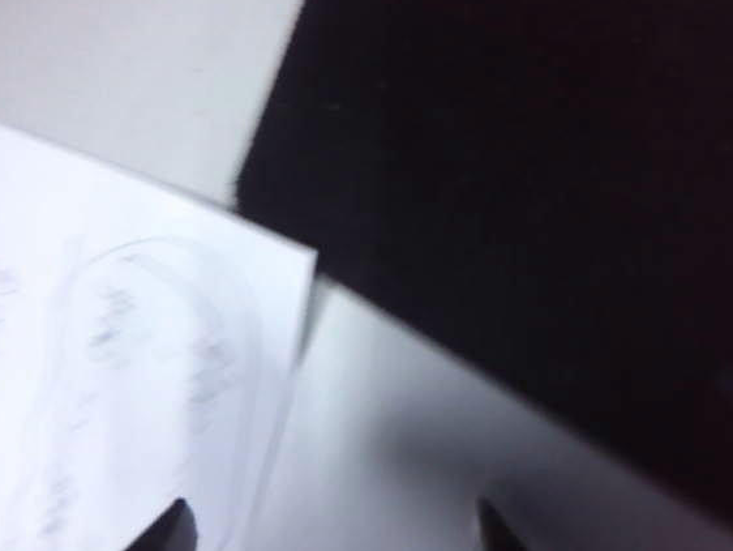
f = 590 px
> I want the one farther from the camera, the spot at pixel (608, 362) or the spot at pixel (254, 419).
spot at pixel (254, 419)
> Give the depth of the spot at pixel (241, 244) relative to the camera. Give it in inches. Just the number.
5.4
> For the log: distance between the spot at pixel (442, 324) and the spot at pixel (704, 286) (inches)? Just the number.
1.8
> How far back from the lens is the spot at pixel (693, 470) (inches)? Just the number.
3.8
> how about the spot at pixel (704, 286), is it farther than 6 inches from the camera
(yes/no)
No.
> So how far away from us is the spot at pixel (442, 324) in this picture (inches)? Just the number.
4.5
